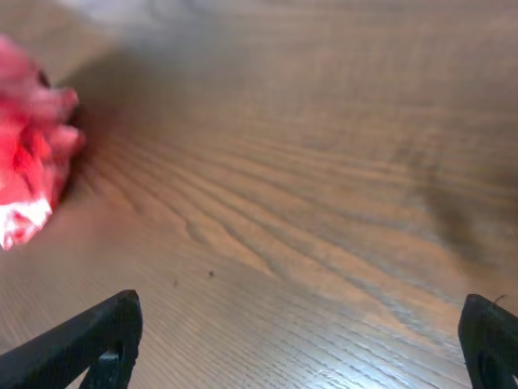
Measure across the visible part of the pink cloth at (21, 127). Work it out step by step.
Real size ~ 22.6 cm
Edge pixels: (21, 50), (21, 242)
Apparent size = 242 - 50 = 192 px
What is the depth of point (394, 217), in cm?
19.9
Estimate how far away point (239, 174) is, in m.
0.275
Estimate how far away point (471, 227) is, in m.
0.177
